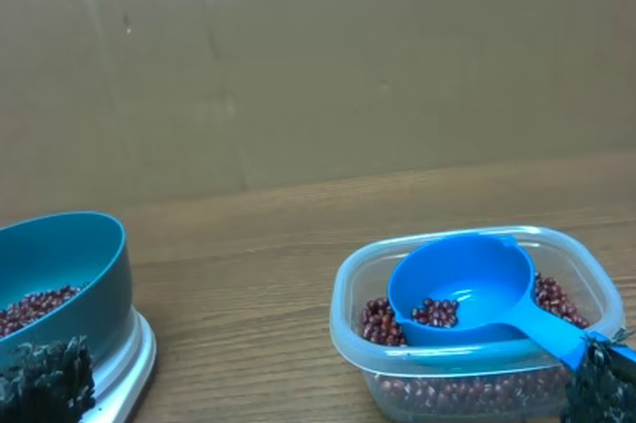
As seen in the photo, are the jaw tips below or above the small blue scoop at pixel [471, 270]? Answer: Below
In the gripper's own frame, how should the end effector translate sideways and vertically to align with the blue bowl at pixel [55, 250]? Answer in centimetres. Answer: Left: 23.0 centimetres and down: 14.4 centimetres
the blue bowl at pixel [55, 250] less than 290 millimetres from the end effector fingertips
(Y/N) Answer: N
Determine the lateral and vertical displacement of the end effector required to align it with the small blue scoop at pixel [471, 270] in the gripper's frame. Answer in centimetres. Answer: Right: 9.1 centimetres and down: 12.1 centimetres
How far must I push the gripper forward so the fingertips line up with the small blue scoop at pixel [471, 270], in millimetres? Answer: 213 millimetres
